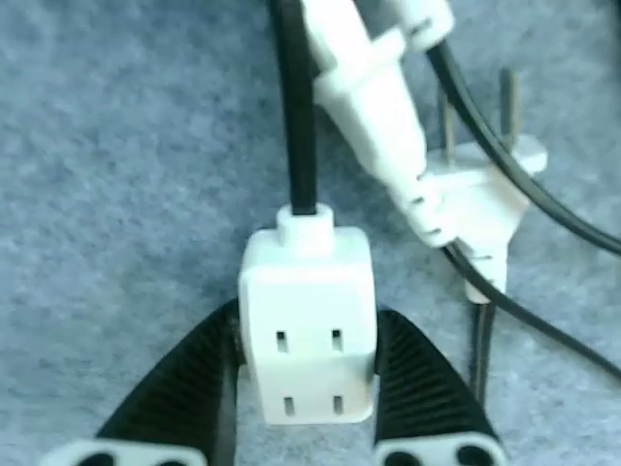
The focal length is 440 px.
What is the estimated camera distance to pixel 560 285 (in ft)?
0.366

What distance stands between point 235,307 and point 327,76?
0.067 metres

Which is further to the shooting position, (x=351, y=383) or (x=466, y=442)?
(x=351, y=383)

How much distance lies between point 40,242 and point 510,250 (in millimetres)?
115

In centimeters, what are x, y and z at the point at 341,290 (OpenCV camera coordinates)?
(0.4, 1.2, 9.1)

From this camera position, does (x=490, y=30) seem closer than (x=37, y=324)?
Yes

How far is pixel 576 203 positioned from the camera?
0.326 feet

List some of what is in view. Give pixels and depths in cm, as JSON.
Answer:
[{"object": "white two-pin plug", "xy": [481, 200], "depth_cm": 9.2}, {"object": "grey carpet", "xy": [116, 145], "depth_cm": 9.5}, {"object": "slim white plug", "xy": [374, 88], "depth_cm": 7.1}]

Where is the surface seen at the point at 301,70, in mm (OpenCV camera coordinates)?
(-3, -26, 70)

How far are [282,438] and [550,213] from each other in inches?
4.25

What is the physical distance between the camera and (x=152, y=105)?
0.297 feet

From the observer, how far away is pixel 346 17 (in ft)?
0.219

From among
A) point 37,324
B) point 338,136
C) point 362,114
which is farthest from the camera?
point 37,324

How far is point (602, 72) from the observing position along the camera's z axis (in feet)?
0.280

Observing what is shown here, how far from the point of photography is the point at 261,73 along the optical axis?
0.286 feet

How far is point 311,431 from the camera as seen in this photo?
0.143m

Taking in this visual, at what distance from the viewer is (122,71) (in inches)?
3.43

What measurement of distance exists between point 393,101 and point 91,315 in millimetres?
98
